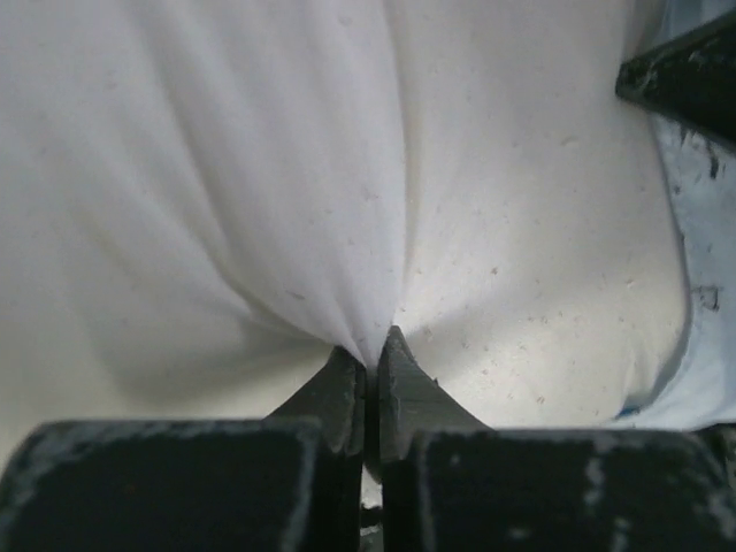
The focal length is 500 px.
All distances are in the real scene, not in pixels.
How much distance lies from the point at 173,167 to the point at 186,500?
128mm

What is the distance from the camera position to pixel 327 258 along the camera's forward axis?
0.151 m

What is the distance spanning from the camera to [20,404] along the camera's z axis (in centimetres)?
14.4

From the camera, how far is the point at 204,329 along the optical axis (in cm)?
15.2

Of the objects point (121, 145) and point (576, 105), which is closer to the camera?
point (121, 145)

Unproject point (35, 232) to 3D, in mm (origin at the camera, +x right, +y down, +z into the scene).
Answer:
(-92, -12, 138)

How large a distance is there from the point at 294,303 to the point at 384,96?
70mm

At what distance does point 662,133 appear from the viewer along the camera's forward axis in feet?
0.648

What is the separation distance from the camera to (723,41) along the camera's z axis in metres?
0.154

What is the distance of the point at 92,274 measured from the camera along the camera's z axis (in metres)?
0.143

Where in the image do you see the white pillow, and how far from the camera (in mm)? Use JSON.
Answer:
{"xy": [178, 173], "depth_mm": 143}

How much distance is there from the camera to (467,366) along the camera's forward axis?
18.3cm

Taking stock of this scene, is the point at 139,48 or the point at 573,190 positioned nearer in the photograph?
the point at 139,48

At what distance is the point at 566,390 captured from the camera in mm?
204

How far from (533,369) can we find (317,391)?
0.420 feet

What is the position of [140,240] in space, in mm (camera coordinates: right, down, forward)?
(-65, -10, 143)

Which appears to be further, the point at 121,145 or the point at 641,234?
the point at 641,234

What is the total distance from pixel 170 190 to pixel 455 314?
4.01 inches
